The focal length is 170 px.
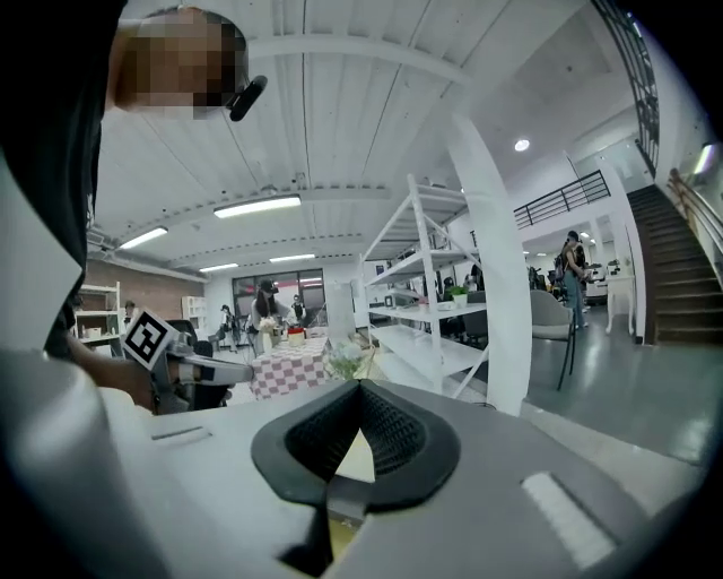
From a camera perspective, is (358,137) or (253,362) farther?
(358,137)

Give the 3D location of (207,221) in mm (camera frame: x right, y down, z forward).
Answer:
(-2740, -1308, 2302)

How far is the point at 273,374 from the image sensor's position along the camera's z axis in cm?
126.6

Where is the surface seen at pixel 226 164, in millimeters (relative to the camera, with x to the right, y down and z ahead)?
(-1541, -1490, 1372)

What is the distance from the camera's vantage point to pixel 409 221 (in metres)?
1.489

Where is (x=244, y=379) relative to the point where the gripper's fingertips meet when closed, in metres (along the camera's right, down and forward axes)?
(-0.162, 0.071, 0.099)

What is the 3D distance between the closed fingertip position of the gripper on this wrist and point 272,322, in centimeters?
153.2

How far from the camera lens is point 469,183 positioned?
102.4 centimetres

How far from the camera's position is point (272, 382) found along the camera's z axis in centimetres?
126.1

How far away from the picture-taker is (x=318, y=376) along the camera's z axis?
131.1cm

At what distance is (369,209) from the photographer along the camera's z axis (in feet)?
10.234

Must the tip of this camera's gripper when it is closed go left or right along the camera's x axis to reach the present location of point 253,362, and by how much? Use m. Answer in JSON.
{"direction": "left", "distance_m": 0.898}

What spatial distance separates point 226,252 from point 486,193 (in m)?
5.236

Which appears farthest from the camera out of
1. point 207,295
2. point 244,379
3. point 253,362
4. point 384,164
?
point 207,295

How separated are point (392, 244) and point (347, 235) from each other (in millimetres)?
2409

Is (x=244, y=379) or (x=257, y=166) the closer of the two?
(x=244, y=379)

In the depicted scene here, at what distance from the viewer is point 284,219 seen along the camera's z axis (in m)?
2.989

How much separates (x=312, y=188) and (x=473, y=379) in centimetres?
309.8

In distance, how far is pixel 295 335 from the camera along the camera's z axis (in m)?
1.729

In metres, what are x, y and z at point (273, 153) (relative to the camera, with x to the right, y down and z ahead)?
(-0.962, -1.563, 1.454)

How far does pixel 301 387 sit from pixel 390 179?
9.220ft

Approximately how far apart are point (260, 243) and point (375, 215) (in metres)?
2.885

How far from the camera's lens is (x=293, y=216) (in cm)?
292.2

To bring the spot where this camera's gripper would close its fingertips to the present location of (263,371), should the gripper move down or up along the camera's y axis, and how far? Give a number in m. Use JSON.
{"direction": "down", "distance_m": 0.596}

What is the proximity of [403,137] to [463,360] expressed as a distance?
2303mm

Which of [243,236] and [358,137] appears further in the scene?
[243,236]

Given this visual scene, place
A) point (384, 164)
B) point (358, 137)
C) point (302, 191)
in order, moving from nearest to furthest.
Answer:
point (358, 137)
point (384, 164)
point (302, 191)
